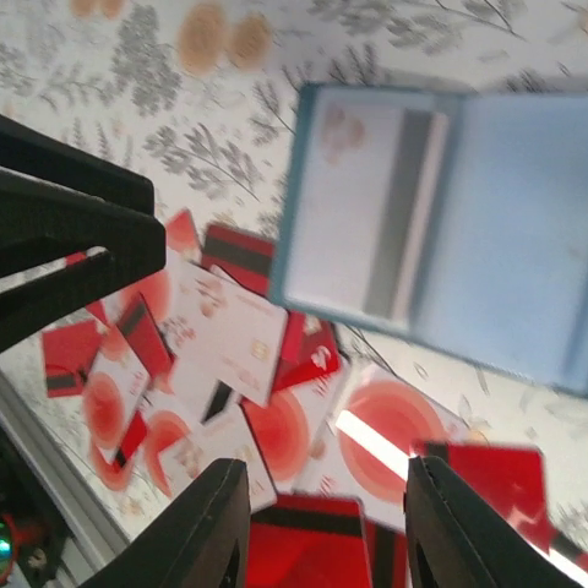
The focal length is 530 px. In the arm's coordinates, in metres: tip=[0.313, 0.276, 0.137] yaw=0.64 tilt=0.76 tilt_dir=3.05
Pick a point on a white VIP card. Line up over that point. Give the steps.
White VIP card: pixel (224, 325)
Going straight down, the gripper lands at: (532, 396)
Error right in the picture: about -0.161 m
Error up in the picture: about 0.026 m
Picture right, in the arm's axes = (cos(yaw), sin(yaw)) = (cos(0.64), sin(0.64)) = (0.802, 0.597)
Picture up, in the arm's axes = (-sin(yaw), cos(yaw)) = (-0.597, 0.802)
Move = error right * picture right + error up * picture up = -0.161 * (0.802, 0.597) + 0.026 * (-0.597, 0.802) = (-0.145, -0.075) m
Goal = tip + move = (0.313, 0.276) + (-0.145, -0.075) = (0.168, 0.201) m
Distance to move = sqrt((-0.145)^2 + (-0.075)^2) = 0.163 m
Already lined up (within 0.02 m)? 0.163 >= 0.02, so no
